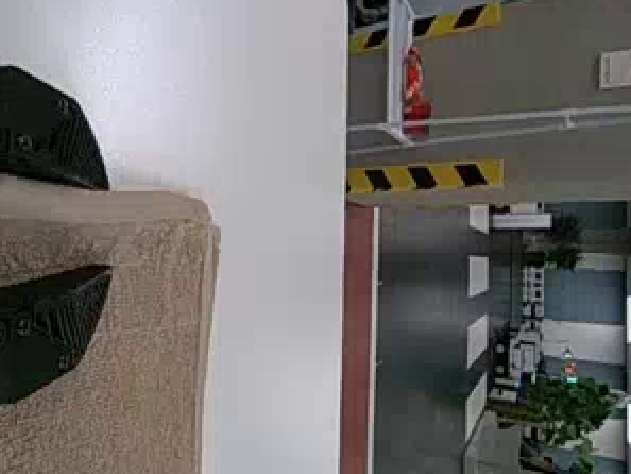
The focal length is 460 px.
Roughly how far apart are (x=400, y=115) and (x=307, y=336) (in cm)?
147.4

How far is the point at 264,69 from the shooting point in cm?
31.1

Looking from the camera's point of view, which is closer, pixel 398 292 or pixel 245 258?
pixel 245 258

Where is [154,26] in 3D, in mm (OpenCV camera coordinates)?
(-81, -106, 222)

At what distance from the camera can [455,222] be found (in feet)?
18.580

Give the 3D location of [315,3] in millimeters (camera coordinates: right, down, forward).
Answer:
(-1, -192, 376)

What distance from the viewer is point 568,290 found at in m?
12.877

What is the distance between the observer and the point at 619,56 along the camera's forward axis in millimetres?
1695

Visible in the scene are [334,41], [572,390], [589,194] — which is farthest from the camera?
[572,390]

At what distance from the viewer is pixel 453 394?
5.537 metres

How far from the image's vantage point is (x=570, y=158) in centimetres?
175.5

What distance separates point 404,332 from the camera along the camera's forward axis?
385.7 centimetres

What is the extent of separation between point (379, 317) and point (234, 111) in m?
3.123

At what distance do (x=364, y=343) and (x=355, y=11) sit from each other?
196.3 centimetres

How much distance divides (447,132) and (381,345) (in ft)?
6.105

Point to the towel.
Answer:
[143,207]

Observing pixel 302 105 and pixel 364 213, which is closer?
pixel 302 105

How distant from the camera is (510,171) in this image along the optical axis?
185.7 centimetres
